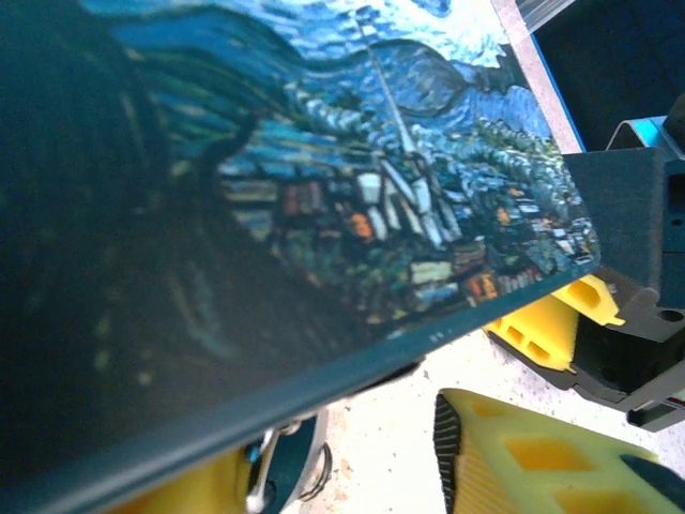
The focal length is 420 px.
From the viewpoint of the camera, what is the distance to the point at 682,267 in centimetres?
12.0

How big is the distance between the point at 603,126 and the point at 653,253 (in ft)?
1.66

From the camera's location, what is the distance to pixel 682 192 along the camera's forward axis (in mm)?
140

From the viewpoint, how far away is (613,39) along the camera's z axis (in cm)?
52.0

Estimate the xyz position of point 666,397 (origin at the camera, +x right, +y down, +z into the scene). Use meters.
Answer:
(0.111, 0.048, 0.141)

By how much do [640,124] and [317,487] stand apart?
0.676 ft

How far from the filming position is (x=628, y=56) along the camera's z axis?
0.51 meters

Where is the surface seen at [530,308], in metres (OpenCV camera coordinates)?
(0.077, 0.021, 0.169)

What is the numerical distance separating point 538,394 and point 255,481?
17.2cm

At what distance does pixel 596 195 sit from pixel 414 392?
0.09 meters

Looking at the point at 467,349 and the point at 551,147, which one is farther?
the point at 467,349

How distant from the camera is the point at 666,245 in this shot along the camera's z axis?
0.406 ft

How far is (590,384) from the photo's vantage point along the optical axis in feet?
0.52

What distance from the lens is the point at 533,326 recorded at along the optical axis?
165 millimetres

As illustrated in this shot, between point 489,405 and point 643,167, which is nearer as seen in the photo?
point 489,405

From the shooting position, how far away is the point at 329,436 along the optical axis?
11.8 centimetres

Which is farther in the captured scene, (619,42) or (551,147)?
(619,42)
